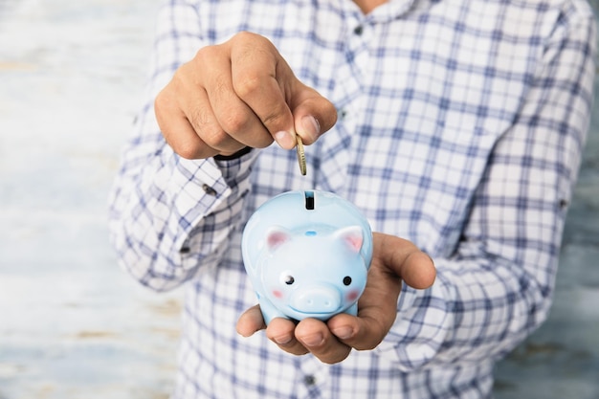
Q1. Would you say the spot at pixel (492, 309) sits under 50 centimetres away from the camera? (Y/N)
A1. N.

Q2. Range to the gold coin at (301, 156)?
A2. It's roughly 56.8 centimetres from the lens.

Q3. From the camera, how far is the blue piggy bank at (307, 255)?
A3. Its depth is about 56.3 centimetres.

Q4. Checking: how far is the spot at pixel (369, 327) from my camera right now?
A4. 57.9 centimetres or so.

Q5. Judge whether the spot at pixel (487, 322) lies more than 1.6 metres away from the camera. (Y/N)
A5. N.

